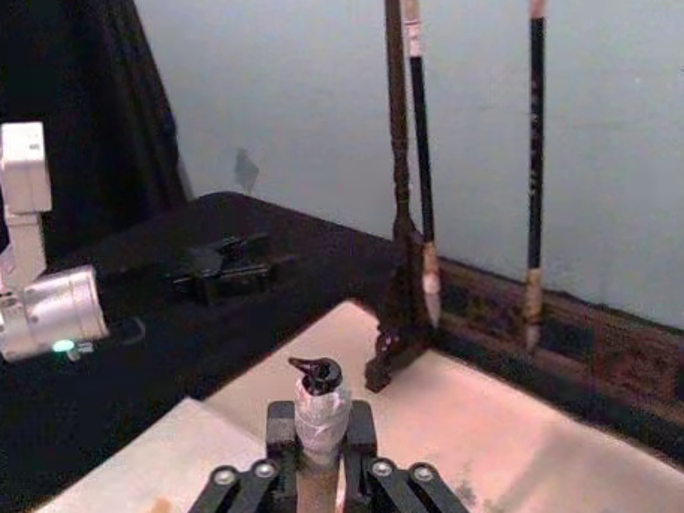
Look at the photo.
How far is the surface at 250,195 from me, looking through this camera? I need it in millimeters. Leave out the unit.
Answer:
944
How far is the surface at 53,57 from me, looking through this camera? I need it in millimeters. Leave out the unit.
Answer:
890
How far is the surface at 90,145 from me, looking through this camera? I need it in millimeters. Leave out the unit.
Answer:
966
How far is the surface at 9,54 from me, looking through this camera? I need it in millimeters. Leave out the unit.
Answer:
843
